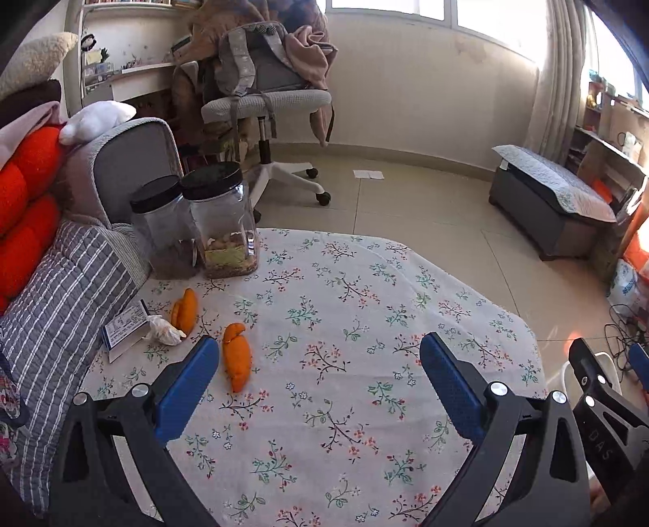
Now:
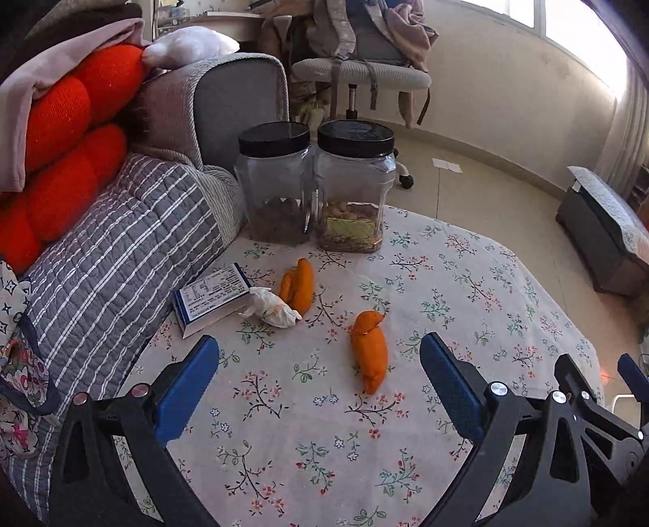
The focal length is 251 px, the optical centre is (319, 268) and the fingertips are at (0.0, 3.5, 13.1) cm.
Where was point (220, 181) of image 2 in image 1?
[124, 235]
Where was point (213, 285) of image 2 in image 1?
[126, 318]
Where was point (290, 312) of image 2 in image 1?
[174, 332]
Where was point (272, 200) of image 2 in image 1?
[166, 244]
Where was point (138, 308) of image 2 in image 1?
[75, 342]
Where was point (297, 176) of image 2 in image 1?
[176, 221]
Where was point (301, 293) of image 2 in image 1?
[186, 316]
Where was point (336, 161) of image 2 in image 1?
[195, 204]
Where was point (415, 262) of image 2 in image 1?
[287, 275]
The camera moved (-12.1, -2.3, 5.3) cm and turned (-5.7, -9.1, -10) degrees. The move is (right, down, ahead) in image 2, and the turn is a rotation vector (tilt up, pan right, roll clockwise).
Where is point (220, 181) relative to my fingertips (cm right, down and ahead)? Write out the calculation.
Same point in image 1: (124, 235)
Lens distortion: too large to triangulate
Estimated depth: about 30.0 cm
Right of the camera: about -13.2 cm
Down from the camera: about -11.6 cm
Offset = (right, down, depth) - fingertips = (-13.2, -11.6, 30.0) - (0.0, 3.5, 13.1) = (-13.2, -15.1, 16.9) cm
Between the fingers? no
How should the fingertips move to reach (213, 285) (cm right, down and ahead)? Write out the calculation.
Same point in image 1: (126, 318)
Lens distortion: too large to triangulate
Estimated depth: about 28.4 cm
Right of the camera: about -12.8 cm
Down from the camera: about 2.0 cm
Offset = (right, down, depth) - fingertips = (-12.8, 2.0, 28.4) - (0.0, 3.5, 13.1) = (-12.8, -1.5, 15.3) cm
Between the fingers? no
